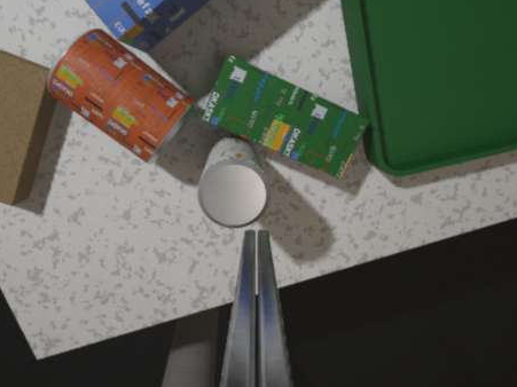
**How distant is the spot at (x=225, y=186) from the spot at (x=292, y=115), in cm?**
11.3 cm

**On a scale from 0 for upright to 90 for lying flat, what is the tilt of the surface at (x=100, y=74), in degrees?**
75 degrees

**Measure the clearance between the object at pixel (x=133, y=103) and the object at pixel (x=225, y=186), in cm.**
3.6 cm

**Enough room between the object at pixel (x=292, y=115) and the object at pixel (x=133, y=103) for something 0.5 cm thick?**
yes

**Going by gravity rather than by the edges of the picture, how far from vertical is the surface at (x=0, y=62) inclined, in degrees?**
89 degrees

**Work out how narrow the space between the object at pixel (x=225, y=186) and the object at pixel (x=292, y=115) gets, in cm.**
0.6 cm

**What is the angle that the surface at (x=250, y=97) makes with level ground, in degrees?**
0 degrees

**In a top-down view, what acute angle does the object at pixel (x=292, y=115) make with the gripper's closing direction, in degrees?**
24 degrees

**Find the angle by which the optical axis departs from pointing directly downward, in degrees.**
17 degrees

